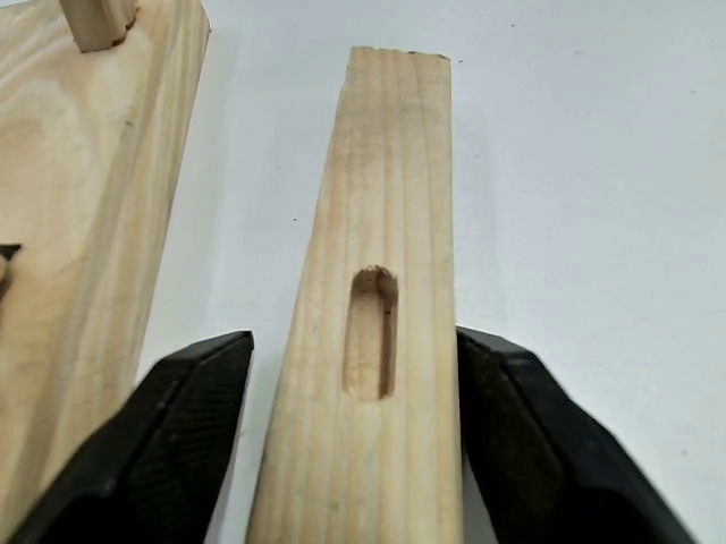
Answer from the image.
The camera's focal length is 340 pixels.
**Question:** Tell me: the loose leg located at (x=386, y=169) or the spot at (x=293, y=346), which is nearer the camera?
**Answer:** spot at (x=293, y=346)

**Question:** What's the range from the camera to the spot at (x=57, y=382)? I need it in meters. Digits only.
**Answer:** 0.080

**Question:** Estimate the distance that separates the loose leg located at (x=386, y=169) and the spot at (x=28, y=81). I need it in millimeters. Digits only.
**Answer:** 143

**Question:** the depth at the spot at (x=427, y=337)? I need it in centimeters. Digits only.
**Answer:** 7.8

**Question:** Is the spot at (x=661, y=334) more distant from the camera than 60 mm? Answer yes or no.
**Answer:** Yes.

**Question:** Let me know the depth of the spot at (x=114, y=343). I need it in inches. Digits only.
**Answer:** 3.8

